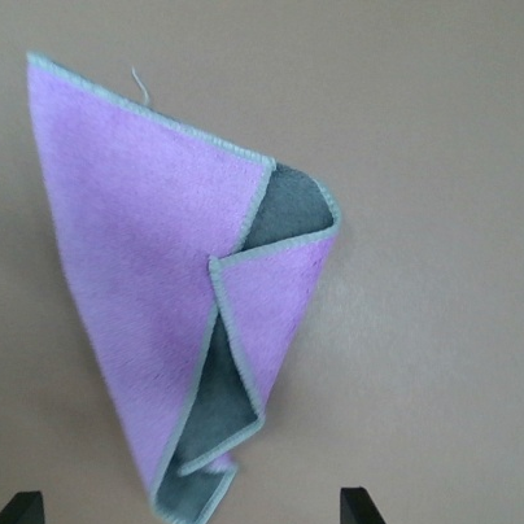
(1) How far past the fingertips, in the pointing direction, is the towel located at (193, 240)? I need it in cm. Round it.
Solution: 12 cm
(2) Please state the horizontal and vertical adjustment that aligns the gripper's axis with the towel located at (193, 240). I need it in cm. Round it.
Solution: 1 cm to the left, 9 cm up
